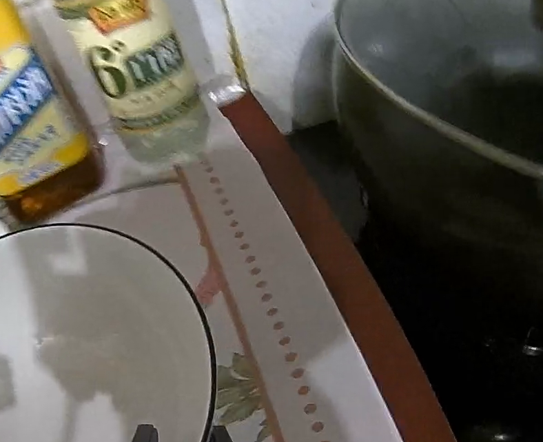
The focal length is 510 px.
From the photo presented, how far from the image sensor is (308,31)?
39.3 cm

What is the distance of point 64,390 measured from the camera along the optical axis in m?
0.158

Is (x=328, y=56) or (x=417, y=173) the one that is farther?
(x=328, y=56)

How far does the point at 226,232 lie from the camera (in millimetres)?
304

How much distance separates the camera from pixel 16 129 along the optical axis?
291 millimetres

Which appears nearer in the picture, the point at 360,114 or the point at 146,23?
the point at 360,114

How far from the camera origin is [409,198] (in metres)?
0.240

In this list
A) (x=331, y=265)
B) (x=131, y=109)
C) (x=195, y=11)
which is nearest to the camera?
(x=331, y=265)

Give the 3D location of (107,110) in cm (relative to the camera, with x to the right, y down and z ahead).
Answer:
(-11.1, -8.0, 34.2)

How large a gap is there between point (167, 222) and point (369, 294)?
0.438ft

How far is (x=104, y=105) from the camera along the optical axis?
32.6 centimetres

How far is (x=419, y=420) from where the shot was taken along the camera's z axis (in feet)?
0.690

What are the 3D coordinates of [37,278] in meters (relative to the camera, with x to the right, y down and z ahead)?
(-0.079, 0.018, 0.161)

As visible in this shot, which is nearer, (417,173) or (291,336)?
(417,173)

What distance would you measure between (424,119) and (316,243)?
0.362ft

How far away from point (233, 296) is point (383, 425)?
10.5cm

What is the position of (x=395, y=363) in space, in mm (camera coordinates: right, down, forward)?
(60, 64, 230)

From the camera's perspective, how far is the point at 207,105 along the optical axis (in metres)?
0.391

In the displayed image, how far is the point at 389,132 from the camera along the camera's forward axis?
0.227 meters

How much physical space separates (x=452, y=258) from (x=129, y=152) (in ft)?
0.738

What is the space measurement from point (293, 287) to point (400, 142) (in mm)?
97

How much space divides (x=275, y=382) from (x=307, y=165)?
0.201m

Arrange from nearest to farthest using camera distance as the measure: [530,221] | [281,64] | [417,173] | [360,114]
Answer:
[530,221] < [417,173] < [360,114] < [281,64]
